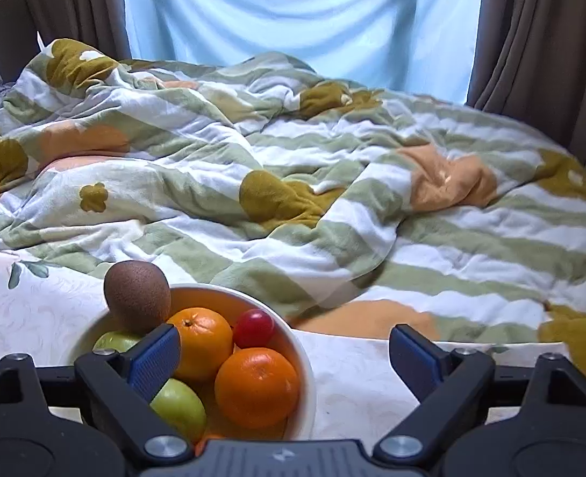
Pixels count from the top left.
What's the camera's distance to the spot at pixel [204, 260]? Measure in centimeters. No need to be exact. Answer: I'd estimate 64 centimeters.
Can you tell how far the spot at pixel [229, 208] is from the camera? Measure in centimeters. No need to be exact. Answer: Depth: 71 centimeters.
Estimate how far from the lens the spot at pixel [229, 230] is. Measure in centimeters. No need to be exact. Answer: Roughly 70 centimeters.
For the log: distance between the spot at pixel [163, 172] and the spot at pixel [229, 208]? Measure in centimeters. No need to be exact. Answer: 16 centimeters
